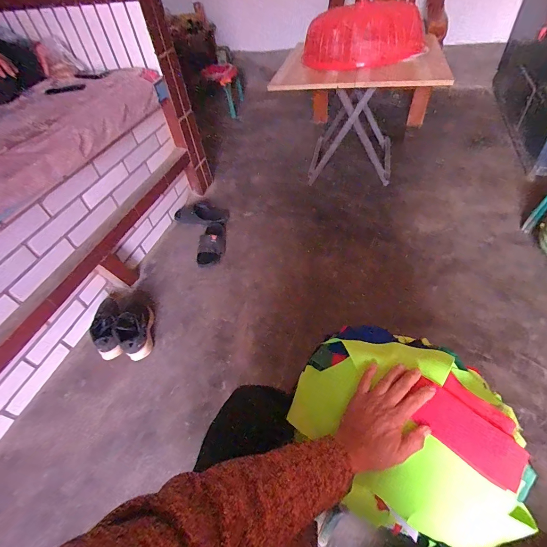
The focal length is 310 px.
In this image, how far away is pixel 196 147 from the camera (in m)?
1.57

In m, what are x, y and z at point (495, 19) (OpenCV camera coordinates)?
(1.399, -1.604, 1.965)

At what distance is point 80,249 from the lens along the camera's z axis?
1.09 meters

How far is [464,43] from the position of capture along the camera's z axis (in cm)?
206.7

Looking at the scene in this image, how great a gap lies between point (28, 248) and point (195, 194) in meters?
0.89

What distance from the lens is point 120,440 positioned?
2.999 ft

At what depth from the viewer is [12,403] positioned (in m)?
0.95

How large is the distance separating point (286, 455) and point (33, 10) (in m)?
1.79

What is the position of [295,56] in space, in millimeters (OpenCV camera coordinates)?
(100, -991, 1426)

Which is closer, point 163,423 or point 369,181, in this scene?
point 163,423

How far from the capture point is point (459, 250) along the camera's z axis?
4.201 feet

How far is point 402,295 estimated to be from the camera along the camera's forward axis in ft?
3.68

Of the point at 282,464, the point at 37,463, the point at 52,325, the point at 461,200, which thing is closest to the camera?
the point at 282,464

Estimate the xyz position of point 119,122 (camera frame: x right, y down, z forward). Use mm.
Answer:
(-550, -537, 1110)

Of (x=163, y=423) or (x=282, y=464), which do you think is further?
(x=163, y=423)

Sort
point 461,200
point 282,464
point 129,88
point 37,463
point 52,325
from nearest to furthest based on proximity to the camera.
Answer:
1. point 282,464
2. point 37,463
3. point 52,325
4. point 129,88
5. point 461,200

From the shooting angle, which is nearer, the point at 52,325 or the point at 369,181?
the point at 52,325

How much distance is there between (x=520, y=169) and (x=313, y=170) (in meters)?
1.03

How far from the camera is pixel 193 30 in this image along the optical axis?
2.11 metres

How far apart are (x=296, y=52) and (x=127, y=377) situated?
153.0cm

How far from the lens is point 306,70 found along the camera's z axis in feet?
4.72

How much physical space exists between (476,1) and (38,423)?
10.085ft

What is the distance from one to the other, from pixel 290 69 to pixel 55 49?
0.96 metres
